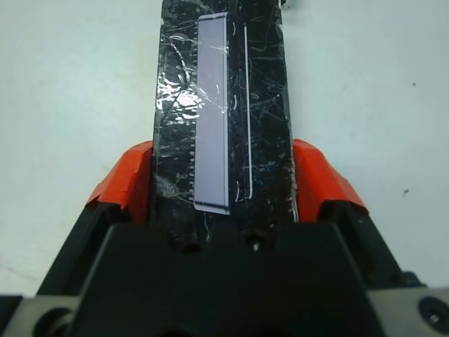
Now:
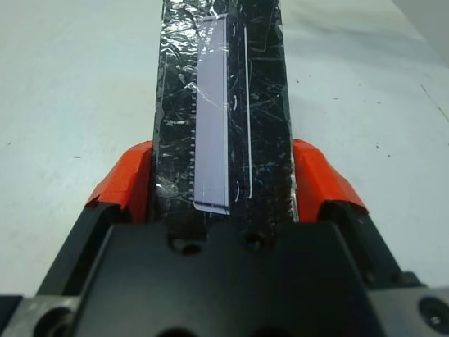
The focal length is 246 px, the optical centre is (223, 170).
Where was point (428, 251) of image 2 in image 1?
[414, 49]
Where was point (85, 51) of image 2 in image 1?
out of view
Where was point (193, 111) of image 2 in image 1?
moved
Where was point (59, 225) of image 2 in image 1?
[133, 8]
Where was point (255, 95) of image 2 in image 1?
moved
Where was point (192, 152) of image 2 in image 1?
moved
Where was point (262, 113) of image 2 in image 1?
moved
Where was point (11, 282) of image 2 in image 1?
[108, 41]
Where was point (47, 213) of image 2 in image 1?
[123, 0]
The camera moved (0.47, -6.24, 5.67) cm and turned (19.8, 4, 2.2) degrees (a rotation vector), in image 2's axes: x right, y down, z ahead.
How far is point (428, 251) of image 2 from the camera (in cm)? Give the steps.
Same point in image 1: (414, 49)
Lens distortion: small
Without the rotation = (414, 49) rotated by (-19.8, -4, -2.2) degrees = (369, 140)
Parallax in y = 140 - 251 = -111 px
Pixels from centre = 140 - 170 = -30 px
Depth = (focal length * move down - pixels from centre * move ahead) / parallax = (246 * (-6.24) - (-30) * 5.67) / (-111) = (-1535.04 - (-170.1)) / (-111) = -1364.94 / (-111) = 12.3 cm
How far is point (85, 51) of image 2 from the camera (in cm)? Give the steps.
Same point in image 1: out of view, so can't triangulate
Depth by eye: about 17.4 cm
